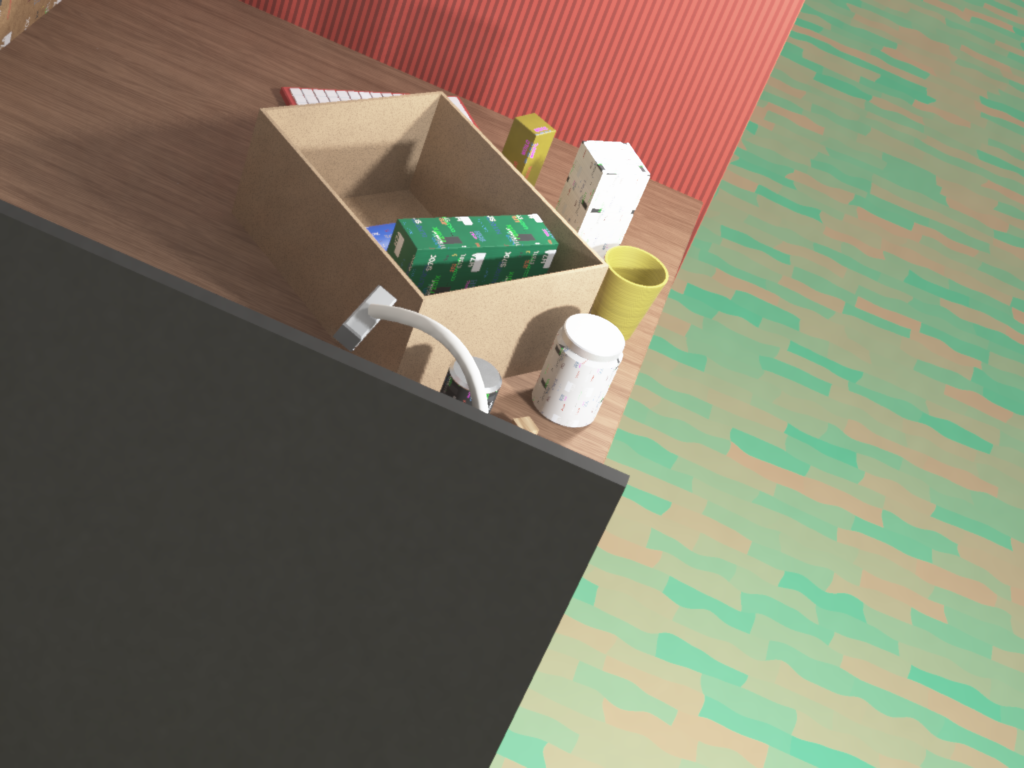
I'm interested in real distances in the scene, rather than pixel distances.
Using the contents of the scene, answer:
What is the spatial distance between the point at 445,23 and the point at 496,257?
0.667 m

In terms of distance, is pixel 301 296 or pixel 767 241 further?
pixel 767 241

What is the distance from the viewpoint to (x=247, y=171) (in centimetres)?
244.6

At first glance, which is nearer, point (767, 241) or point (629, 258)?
point (629, 258)

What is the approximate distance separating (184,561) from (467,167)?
0.784 m

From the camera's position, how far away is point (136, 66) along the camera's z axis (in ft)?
8.857

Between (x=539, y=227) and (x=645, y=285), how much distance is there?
23.2 centimetres

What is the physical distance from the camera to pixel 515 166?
2534mm

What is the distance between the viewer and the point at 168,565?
204.1 cm

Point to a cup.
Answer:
[628,287]

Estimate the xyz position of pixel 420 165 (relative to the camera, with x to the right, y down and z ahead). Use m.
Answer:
(-0.132, -0.314, 2.640)

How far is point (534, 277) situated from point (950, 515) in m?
1.629

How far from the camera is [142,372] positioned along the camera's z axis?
1898 millimetres

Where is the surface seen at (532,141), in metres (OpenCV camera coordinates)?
(0.028, -0.330, 2.499)

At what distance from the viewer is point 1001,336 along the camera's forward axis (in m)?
4.233

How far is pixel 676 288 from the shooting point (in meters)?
3.952

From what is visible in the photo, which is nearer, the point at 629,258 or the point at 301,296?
the point at 301,296

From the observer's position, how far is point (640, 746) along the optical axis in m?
2.903
